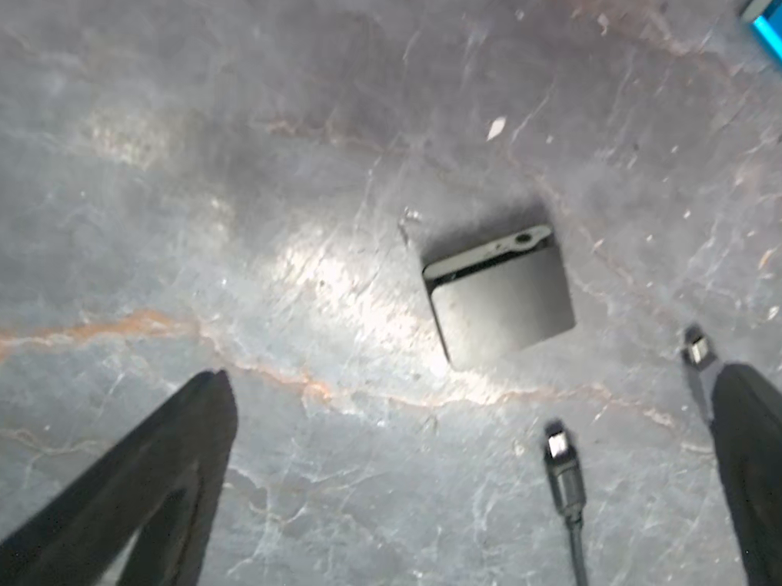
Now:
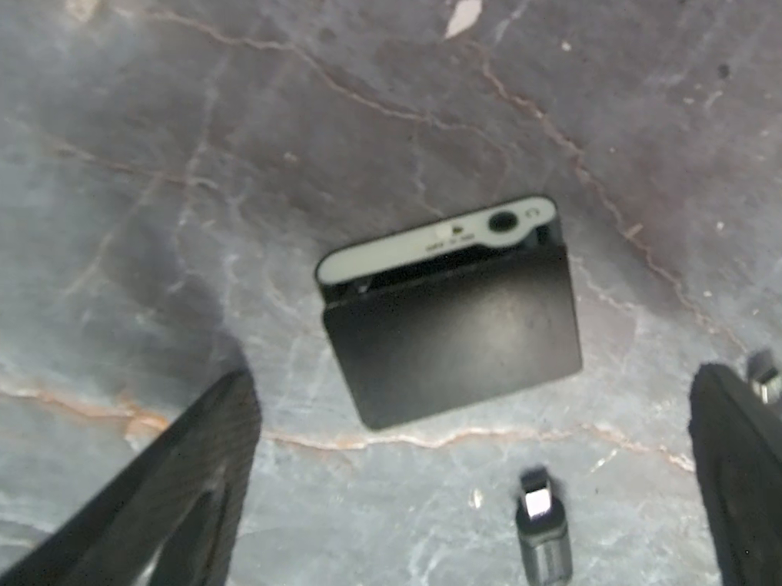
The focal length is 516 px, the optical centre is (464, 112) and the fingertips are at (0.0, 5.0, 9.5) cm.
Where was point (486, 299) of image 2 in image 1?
[516, 288]
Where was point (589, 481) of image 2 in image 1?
[591, 432]
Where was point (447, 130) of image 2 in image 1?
[489, 190]
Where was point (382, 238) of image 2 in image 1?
[458, 253]
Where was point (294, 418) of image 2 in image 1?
[402, 382]
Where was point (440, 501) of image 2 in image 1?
[492, 450]
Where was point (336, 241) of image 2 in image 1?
[431, 258]
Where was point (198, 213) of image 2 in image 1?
[358, 245]
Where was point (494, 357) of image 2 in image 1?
[523, 322]
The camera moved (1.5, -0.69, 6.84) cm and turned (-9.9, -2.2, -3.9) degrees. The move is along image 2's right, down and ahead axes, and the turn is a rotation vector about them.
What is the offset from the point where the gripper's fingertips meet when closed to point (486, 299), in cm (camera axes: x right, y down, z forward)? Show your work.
In image 1: (516, 288)
Lens distortion: small
Without the rotation = (516, 288) rotated by (9.9, 2.2, 3.9) degrees = (525, 197)
Disparity in y = 197 - 299 = -102 px
Pixels from centre = 197 - 112 = 85 px
Depth = (focal length * move down - pixels from centre * move ahead) / disparity = (516 * (-0.69) - 85 * 6.84) / (-102) = (-356.04 - 581.4) / (-102) = -937.44 / (-102) = 9.2 cm
Right of the camera ≈ 0.4 cm
Down from the camera ≈ 3.1 cm
From the fingertips = (right, down, depth) - fingertips = (0.4, 3.1, 9.2) - (0.0, 5.0, 9.5) = (0.4, -1.9, -0.3) cm
If I closed now, would that point be between the fingertips? no
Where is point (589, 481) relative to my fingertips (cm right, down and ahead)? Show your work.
In image 1: (591, 432)
Lens distortion: small
Without the rotation = (591, 432) rotated by (9.9, 2.2, 3.9) degrees = (583, 329)
Disparity in y = 329 - 481 = -152 px
Pixels from centre = 329 - 112 = 217 px
Depth = (focal length * move down - pixels from centre * move ahead) / disparity = (516 * (-0.69) - 217 * 6.84) / (-152) = (-356.04 - 1484.28) / (-152) = -1840.32 / (-152) = 12.1 cm
Right of the camera ≈ 2.9 cm
Down from the camera ≈ 8.1 cm
From the fingertips = (right, down, depth) - fingertips = (2.9, 8.1, 12.1) - (0.0, 5.0, 9.5) = (2.9, 3.1, 2.6) cm
If I closed now, would that point be between the fingertips? no
